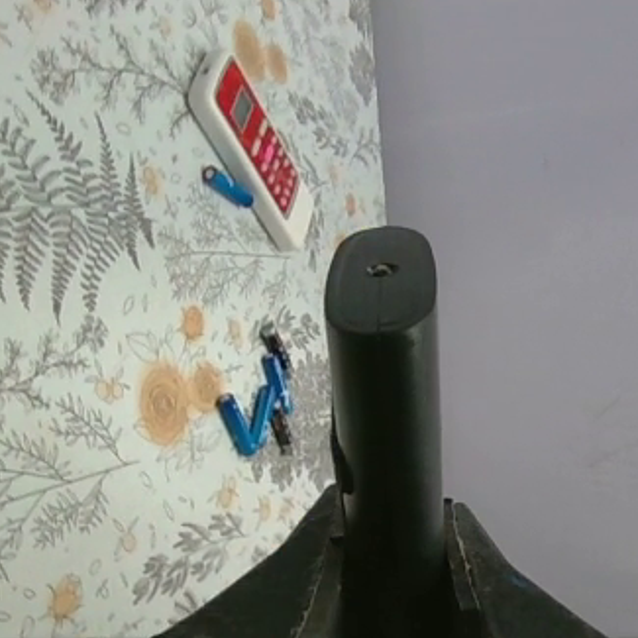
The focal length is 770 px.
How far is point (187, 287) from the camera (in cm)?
44.1
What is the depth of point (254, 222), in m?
0.52
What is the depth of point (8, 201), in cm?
32.4
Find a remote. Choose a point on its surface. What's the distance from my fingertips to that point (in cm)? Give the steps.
Where the fingertips would meet: at (401, 514), depth ≈ 14.9 cm
Remote: at (230, 114), depth ≈ 46.5 cm
Ahead = object depth - fingertip depth = 46.5 - 14.9 = 31.6 cm
Right of the fingertips ≈ -10.7 cm
Down from the fingertips ≈ -20.4 cm
Distance = sqrt(ahead^2 + right^2 + down^2) = sqrt(31.6^2 + (-10.7)^2 + (-20.4)^2) = 39.1 cm
